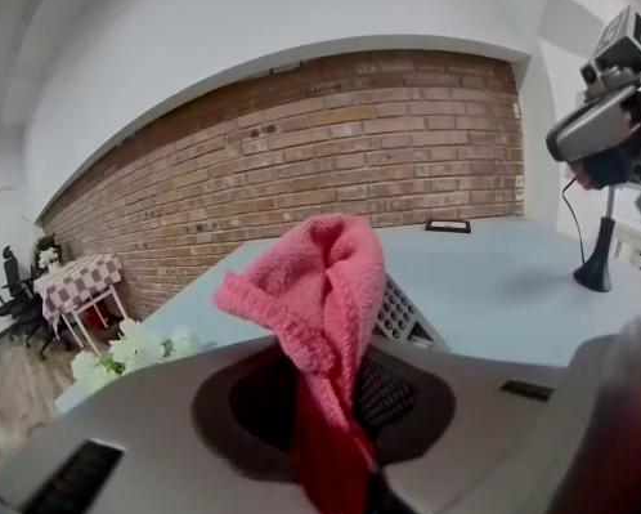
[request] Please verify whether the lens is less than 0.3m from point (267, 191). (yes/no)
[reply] No
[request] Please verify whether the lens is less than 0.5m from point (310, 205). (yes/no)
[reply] No
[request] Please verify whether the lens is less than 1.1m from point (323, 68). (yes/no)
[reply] Yes
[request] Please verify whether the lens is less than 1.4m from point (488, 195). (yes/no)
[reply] Yes
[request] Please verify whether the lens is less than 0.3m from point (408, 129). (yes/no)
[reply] No
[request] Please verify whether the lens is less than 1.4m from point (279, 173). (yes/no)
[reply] Yes
